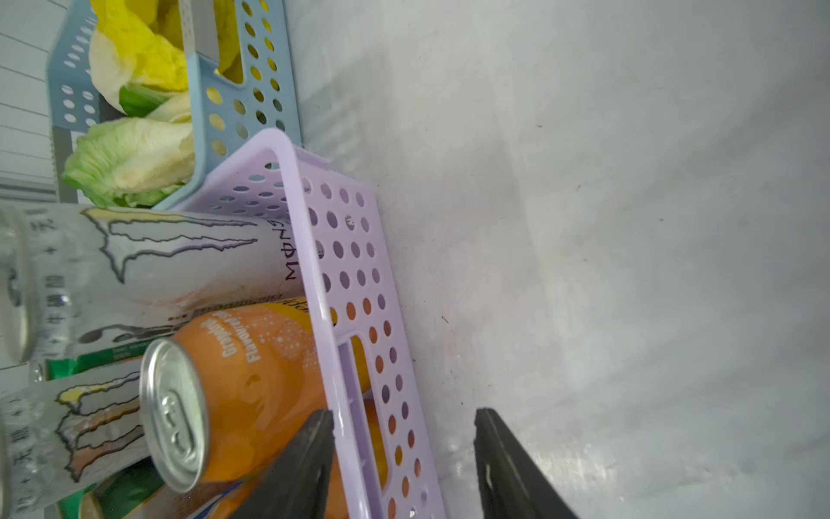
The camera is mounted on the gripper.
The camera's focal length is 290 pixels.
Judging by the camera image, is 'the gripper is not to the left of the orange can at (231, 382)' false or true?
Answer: true
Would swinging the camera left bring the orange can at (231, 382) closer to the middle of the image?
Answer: yes
